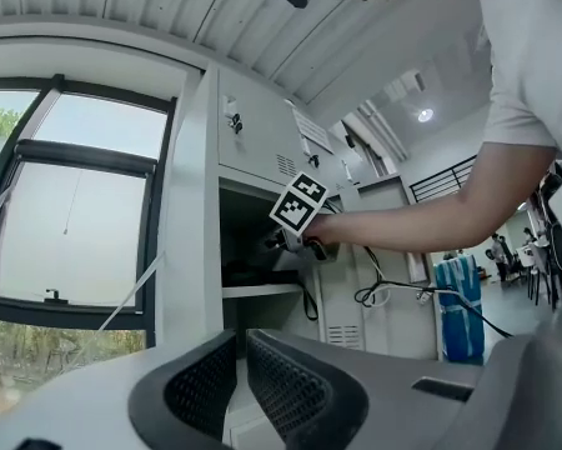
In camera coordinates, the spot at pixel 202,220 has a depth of 295 mm.
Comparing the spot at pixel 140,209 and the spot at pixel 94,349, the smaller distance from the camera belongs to the spot at pixel 94,349.
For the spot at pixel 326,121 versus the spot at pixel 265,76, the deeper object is the spot at pixel 326,121.
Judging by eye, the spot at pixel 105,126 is 798 mm from the camera.
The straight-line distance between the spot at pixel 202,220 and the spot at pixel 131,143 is 1106 mm.
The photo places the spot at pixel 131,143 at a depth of 895 mm.
